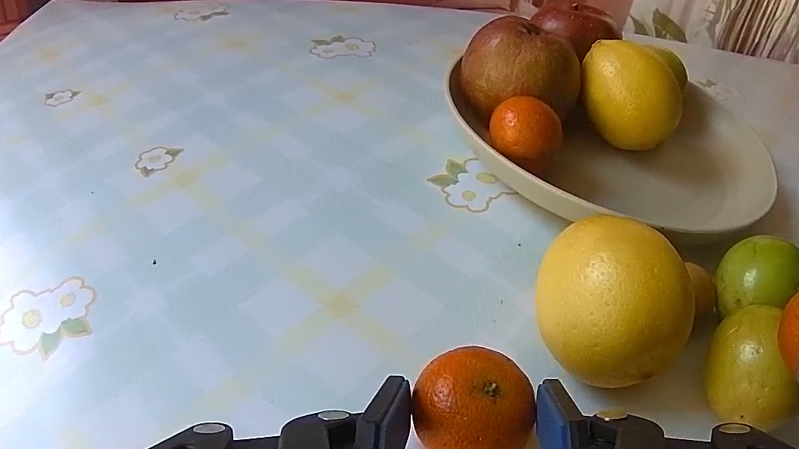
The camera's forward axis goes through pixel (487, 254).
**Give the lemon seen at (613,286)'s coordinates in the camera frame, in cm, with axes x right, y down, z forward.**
(4.5, 0.9, 17.1)

